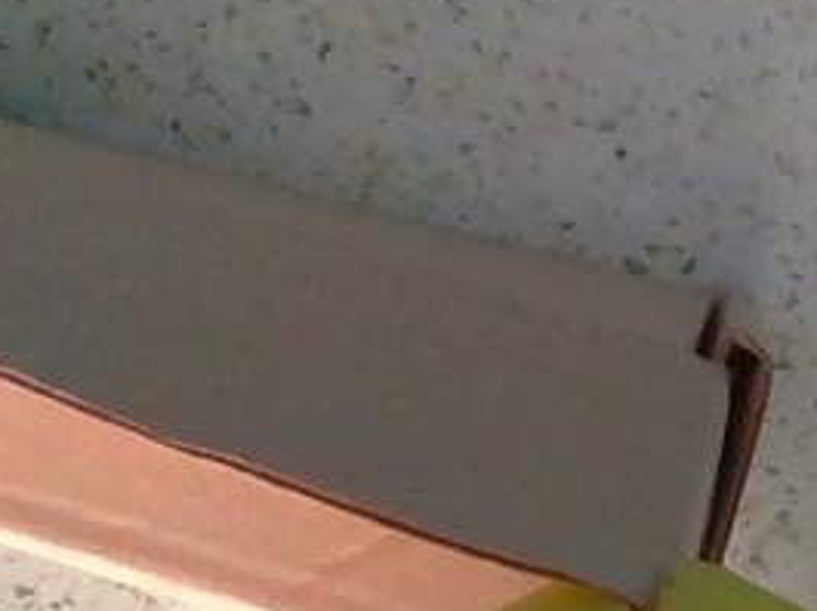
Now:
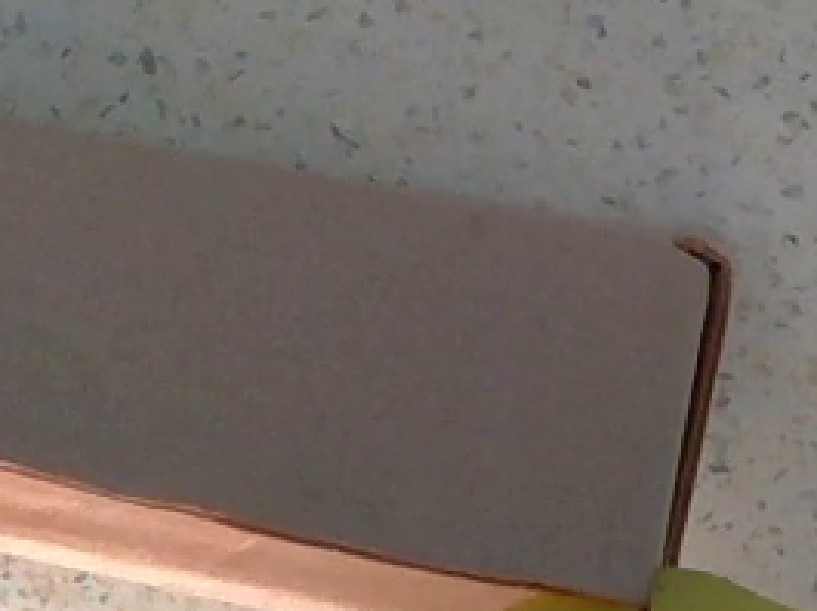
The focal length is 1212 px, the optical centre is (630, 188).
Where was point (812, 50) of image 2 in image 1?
out of view
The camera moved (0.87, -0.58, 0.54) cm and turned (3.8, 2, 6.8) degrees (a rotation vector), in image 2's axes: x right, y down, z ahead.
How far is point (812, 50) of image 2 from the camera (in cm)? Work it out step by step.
Same point in image 1: out of view, so can't triangulate
Depth by eye ≈ 21.9 cm
